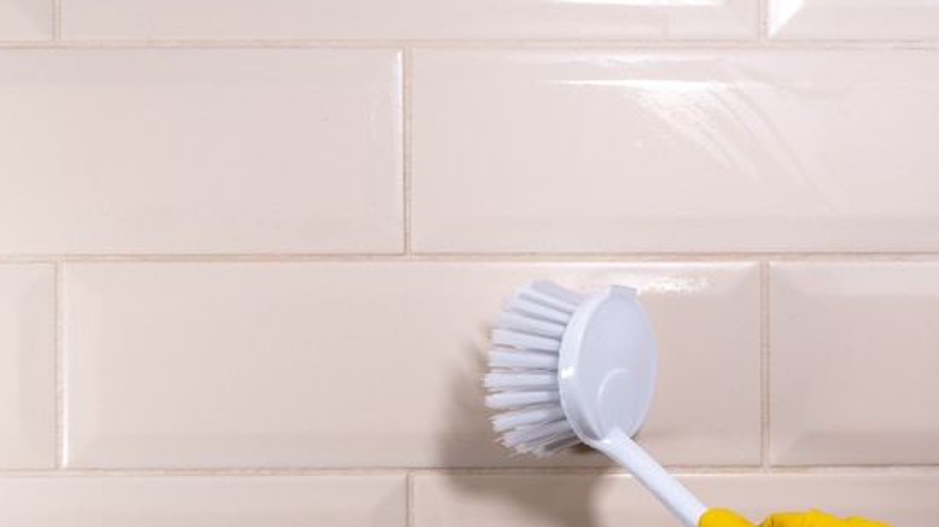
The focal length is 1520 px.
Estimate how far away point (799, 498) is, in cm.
63.3
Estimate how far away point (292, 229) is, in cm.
63.6
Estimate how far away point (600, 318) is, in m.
0.59
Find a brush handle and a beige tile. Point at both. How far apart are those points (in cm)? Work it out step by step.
Brush handle: at (653, 476), depth ≈ 58.1 cm
Beige tile: at (373, 360), depth ≈ 63.5 cm
Offset in the image plane ≈ 11.6 cm
Depth offset = 63.5 − 58.1 = 5.4 cm
Straight-line distance = √(offset in the image plane² + depth offset²) = √(11.6² + 5.4²) = 12.8 cm
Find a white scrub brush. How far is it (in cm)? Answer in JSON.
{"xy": [579, 381], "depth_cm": 58.1}
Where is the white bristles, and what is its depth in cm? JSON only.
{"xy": [531, 369], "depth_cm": 59.6}
